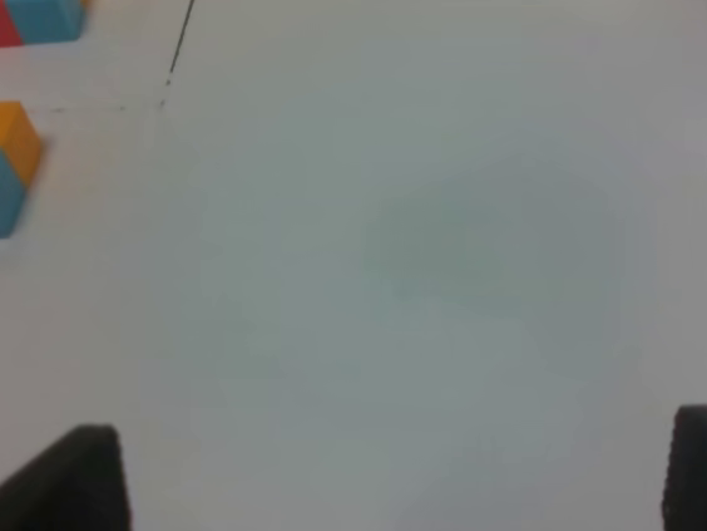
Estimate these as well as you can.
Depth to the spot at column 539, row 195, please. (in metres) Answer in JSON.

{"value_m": 0.429}

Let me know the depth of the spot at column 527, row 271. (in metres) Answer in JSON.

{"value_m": 0.396}

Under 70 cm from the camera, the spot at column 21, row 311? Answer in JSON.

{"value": true}

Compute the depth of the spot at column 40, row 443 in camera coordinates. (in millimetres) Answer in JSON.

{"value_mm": 347}

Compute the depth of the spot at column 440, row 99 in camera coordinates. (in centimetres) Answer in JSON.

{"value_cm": 48.1}

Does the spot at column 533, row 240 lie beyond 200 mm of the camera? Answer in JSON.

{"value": true}

